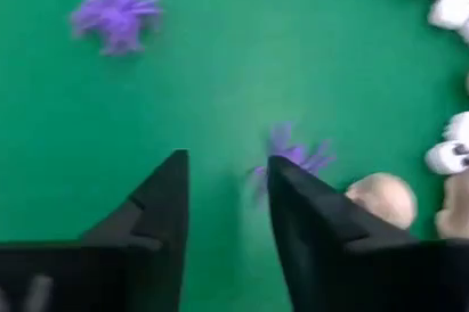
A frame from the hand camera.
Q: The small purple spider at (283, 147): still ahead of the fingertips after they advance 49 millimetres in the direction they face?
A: No.
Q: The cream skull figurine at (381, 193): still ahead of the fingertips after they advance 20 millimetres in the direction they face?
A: No.
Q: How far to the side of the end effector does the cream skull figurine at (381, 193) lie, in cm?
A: Right by 5.3 centimetres.
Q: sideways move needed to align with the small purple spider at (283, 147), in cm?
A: Right by 2.4 centimetres.
